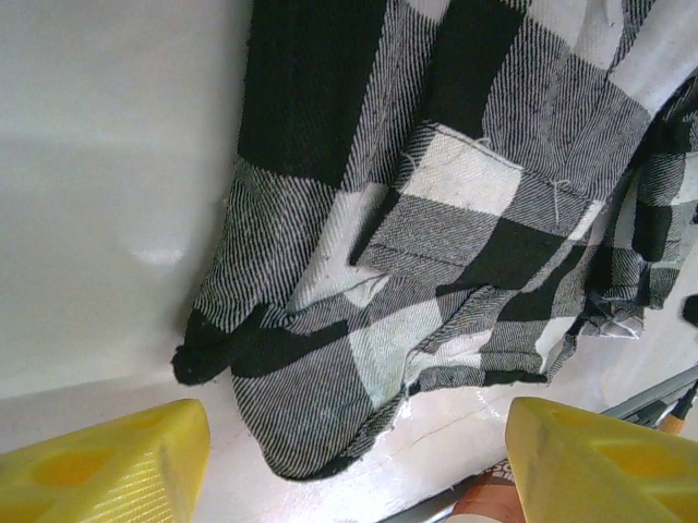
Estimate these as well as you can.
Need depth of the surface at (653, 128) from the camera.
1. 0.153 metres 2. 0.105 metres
1. 0.153 metres

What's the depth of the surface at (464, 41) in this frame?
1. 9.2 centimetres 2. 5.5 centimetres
1. 9.2 centimetres

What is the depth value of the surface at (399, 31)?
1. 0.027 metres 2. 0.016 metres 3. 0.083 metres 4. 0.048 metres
3. 0.083 metres

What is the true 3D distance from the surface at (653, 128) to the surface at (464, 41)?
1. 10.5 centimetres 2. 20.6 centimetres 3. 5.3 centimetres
1. 10.5 centimetres

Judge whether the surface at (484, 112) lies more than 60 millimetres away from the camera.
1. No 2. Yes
2. Yes

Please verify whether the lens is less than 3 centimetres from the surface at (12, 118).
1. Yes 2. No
2. No

